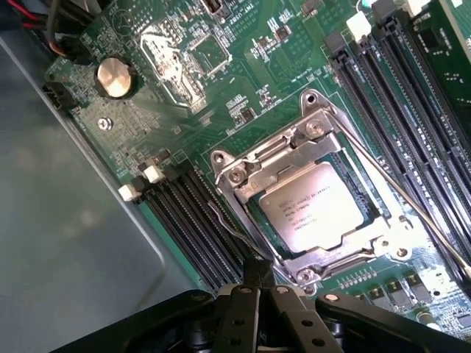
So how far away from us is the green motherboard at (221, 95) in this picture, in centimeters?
Roughly 14.9 centimeters from the viewpoint.
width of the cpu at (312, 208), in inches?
roughly 1.7 inches
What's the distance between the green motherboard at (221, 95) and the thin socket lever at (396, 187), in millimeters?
My estimate is 98 millimeters.
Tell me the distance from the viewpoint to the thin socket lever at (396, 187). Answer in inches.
It's 5.6 inches away.
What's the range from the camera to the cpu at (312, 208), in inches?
I'd say 5.8 inches.
